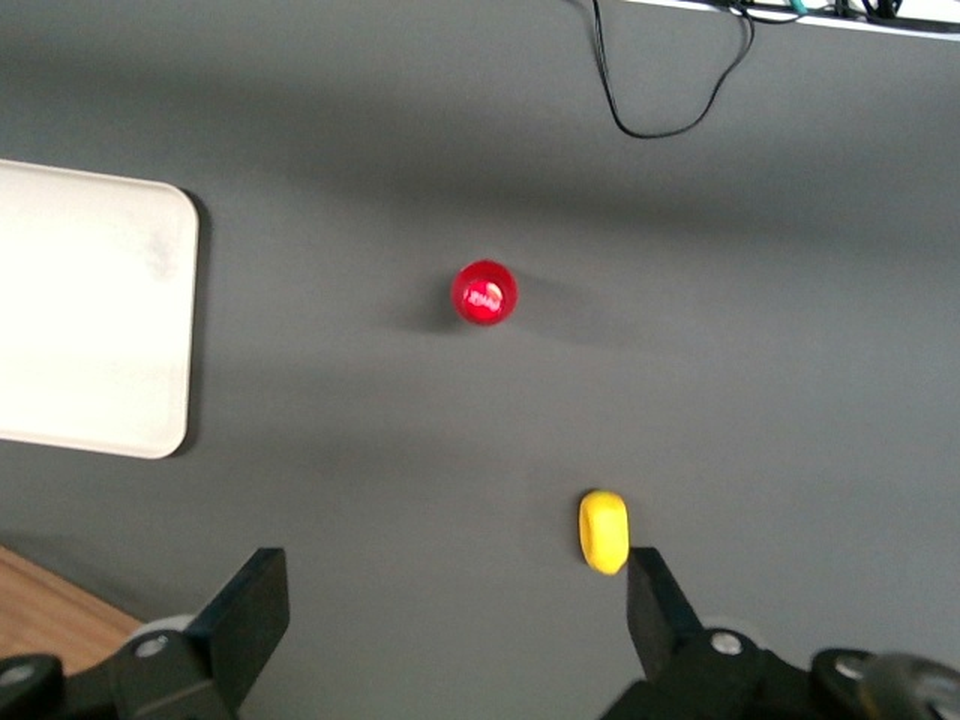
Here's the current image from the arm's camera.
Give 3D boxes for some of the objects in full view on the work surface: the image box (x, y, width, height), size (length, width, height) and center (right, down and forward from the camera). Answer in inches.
- red ball: [452, 260, 66, 66], [1.8, 1.7, 7.4], [0.2, -2.2, 18.2] in

